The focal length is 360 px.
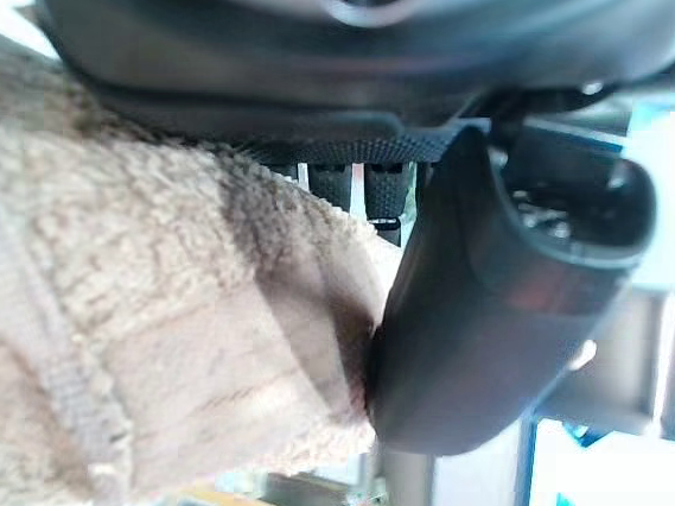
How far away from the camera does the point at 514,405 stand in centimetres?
6.8

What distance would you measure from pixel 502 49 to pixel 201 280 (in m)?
0.063

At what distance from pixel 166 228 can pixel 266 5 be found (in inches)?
1.65

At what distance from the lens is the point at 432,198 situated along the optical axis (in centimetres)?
6.3

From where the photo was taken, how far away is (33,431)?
0.216 feet

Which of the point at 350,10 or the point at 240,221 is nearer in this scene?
the point at 350,10

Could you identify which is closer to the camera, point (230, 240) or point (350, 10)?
point (350, 10)

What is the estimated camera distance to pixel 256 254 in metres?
0.074

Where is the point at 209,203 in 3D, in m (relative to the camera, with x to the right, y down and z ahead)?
(-0.025, -0.010, 0.071)

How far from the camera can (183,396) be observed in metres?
0.075

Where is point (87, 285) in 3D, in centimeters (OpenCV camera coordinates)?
(-4.4, 0.6, 6.4)

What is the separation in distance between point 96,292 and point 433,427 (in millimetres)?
70

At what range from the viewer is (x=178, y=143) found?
0.069 m

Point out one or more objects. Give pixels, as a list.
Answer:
- cloth (127,316)

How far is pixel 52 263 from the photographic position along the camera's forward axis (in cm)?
6.2

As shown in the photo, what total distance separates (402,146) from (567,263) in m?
0.038

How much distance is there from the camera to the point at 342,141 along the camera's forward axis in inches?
2.87
